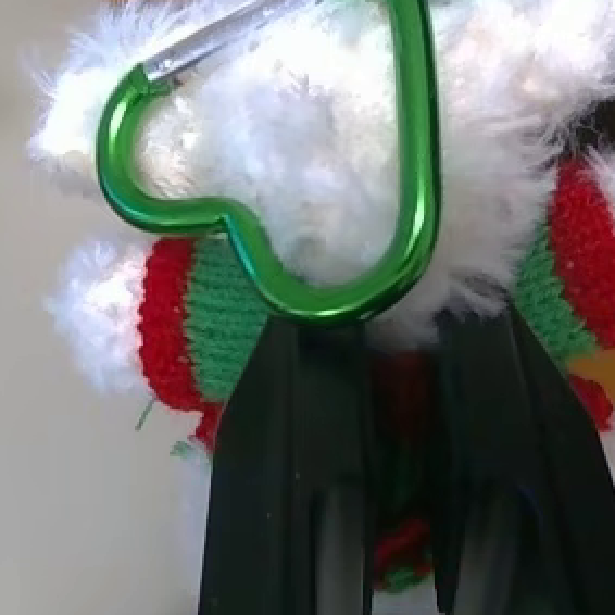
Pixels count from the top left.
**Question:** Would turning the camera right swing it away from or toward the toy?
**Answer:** toward

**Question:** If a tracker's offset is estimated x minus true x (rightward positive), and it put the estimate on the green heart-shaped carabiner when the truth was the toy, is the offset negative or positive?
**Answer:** negative

